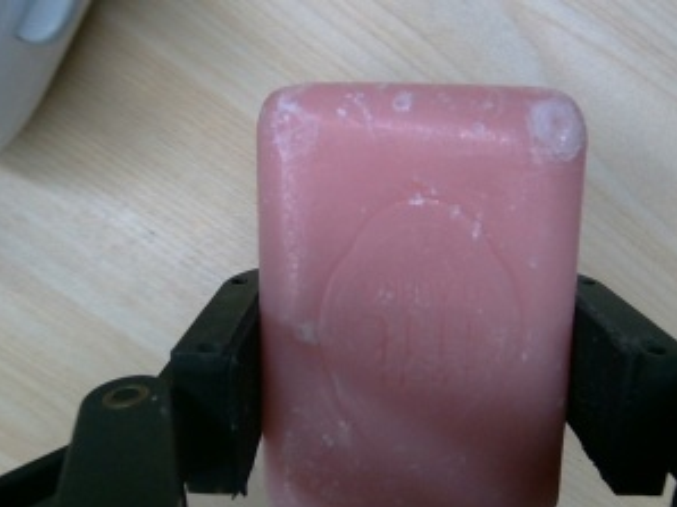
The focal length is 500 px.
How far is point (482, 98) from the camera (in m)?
0.071
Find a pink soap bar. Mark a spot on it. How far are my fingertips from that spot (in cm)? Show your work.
Where the fingertips would meet: at (404, 301), depth ≈ 11.2 cm
Pink soap bar: at (421, 176), depth ≈ 7.0 cm
Ahead = object depth − fingertip depth = 7.0 − 11.2 = -4.2 cm
Right of the fingertips ≈ -0.1 cm
Down from the fingertips ≈ -2.0 cm
Total distance = √(ahead² + right² + down²) = √((-4.2)² + (-0.1)² + (-2.0)²) = 4.7 cm
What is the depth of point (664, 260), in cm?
15.2
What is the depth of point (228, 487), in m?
0.073
